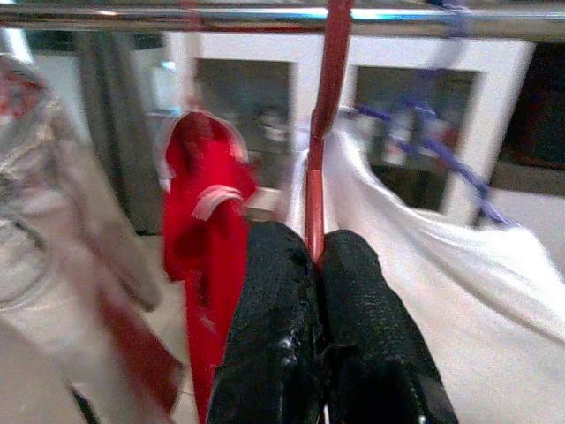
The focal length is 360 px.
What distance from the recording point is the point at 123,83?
1.114 meters

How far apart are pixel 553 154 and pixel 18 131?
99.7 centimetres

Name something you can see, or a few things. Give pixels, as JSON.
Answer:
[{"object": "thin red hanger bar", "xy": [326, 124]}]

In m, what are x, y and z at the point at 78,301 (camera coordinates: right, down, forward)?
(-0.197, 0.088, 0.334)

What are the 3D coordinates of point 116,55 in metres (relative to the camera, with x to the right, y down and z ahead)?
(-0.523, -0.481, 1.092)

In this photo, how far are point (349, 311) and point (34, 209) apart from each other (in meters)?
0.367

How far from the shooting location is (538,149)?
2.677 ft

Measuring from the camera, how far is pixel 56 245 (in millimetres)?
341

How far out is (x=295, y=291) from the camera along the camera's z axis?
6.4cm

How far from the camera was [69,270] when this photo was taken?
34.3 cm

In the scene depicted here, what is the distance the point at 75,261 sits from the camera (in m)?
0.361

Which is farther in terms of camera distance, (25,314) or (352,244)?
(25,314)

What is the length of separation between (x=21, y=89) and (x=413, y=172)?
775 millimetres

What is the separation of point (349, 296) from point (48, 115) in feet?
1.437

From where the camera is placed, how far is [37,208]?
0.337 metres

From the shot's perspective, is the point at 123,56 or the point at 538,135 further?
the point at 123,56

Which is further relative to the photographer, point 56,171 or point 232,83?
point 232,83

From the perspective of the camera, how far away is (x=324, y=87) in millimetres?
88
